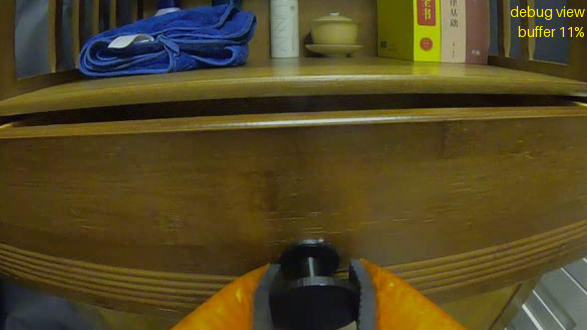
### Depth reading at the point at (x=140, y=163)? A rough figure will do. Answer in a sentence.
From the lens, the point at (x=140, y=163) is about 6 inches away.

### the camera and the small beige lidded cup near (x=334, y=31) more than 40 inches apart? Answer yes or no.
No

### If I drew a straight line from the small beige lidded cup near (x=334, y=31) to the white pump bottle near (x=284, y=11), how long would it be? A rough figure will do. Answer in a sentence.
In the real scene, the small beige lidded cup near (x=334, y=31) and the white pump bottle near (x=284, y=11) are separated by 4 inches, point to point.

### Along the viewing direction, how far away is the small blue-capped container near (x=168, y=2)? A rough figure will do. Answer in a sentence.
The small blue-capped container near (x=168, y=2) is at a depth of 18 inches.

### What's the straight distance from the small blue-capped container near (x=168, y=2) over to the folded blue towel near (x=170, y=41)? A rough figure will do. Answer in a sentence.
Going straight from the small blue-capped container near (x=168, y=2) to the folded blue towel near (x=170, y=41) covers 10 inches.

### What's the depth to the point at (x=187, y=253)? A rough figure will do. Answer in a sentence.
In this image, the depth of the point at (x=187, y=253) is roughly 6 inches.

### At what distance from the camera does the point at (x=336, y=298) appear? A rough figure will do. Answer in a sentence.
The depth of the point at (x=336, y=298) is 5 inches.

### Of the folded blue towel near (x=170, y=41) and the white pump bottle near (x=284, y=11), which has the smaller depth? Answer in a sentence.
Out of the folded blue towel near (x=170, y=41) and the white pump bottle near (x=284, y=11), closest to the camera is the folded blue towel.

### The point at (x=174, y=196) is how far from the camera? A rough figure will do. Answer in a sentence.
Along the camera's viewing axis, the point at (x=174, y=196) is 6 inches out.

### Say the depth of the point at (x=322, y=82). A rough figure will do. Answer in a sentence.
The point at (x=322, y=82) sits 8 inches from the camera.

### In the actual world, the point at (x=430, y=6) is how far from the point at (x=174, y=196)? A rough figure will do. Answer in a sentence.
The estimated distance from the point at (x=174, y=196) to the point at (x=430, y=6) is 16 inches.

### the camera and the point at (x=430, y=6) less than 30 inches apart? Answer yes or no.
Yes

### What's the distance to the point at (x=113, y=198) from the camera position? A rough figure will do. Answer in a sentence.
The point at (x=113, y=198) sits 6 inches from the camera.

